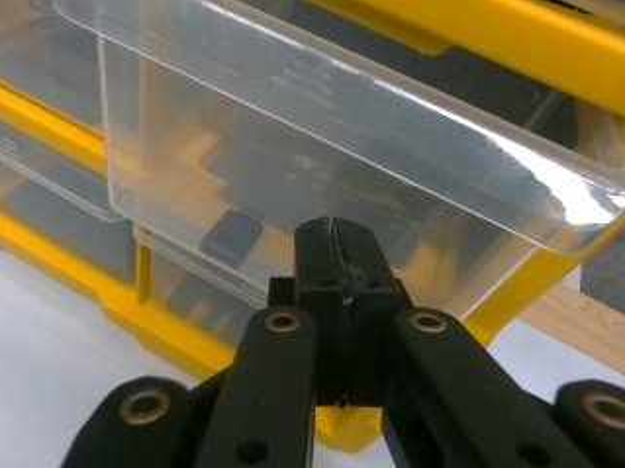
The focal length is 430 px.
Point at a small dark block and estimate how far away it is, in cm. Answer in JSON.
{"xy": [232, 237], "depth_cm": 14.9}
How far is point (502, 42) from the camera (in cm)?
8.8
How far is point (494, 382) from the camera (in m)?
0.058
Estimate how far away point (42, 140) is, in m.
0.174
